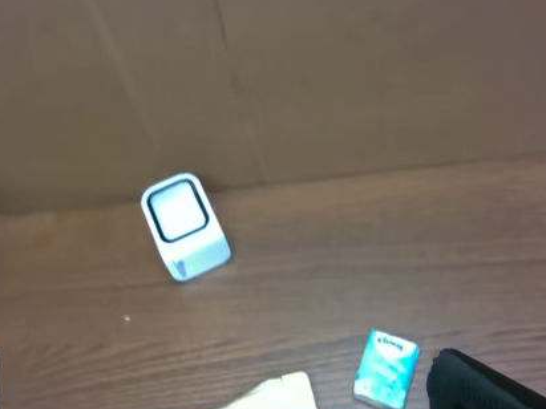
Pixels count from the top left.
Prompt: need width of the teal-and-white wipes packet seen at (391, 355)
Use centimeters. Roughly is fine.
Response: 5 cm

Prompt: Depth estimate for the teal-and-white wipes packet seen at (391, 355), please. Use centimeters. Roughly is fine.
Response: 46 cm

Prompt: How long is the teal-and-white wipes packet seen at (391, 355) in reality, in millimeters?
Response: 76 mm

